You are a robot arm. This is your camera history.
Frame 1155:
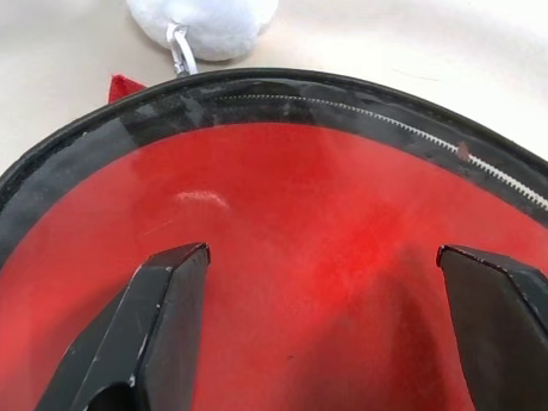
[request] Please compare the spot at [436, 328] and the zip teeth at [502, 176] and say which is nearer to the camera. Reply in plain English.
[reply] Going with the spot at [436, 328].
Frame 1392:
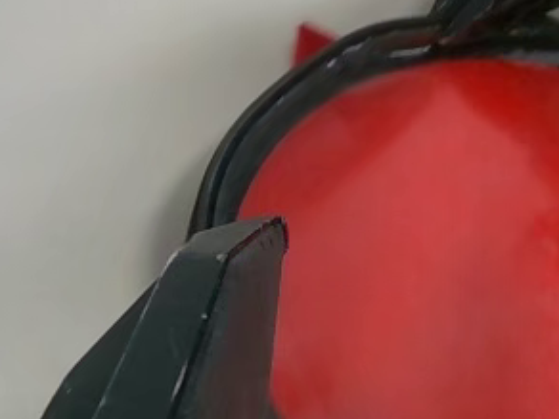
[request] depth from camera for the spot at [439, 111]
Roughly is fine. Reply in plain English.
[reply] 8 in from the camera.
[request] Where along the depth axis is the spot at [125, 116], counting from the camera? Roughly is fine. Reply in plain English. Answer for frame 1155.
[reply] Maybe 5 in.
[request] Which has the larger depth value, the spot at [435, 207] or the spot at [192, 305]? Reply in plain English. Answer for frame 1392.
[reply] The spot at [435, 207] is further.
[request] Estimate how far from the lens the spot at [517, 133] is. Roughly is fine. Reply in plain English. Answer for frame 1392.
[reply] The depth is 8 in.
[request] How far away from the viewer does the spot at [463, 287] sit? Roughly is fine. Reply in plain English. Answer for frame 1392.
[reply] The camera is 7 in from the spot at [463, 287].
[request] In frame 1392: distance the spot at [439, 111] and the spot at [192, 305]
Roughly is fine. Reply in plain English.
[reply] Somewhere around 6 in.
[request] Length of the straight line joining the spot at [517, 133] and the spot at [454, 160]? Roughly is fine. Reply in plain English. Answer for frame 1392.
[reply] They're about 1 in apart.
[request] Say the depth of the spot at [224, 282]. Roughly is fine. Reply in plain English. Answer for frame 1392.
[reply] About 3 in from the camera.
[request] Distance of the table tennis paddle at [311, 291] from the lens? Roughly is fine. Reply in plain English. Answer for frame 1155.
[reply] Maybe 4 in.
